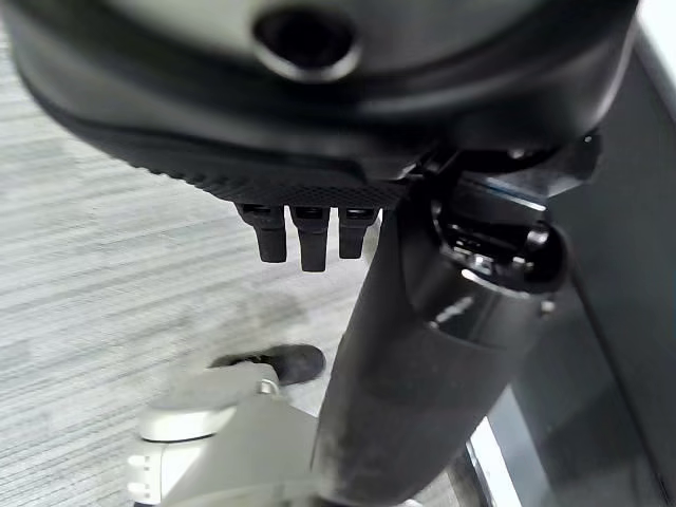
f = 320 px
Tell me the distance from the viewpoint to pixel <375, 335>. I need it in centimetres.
7.1cm

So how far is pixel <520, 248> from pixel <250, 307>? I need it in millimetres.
537mm

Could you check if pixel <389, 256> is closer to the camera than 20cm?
yep

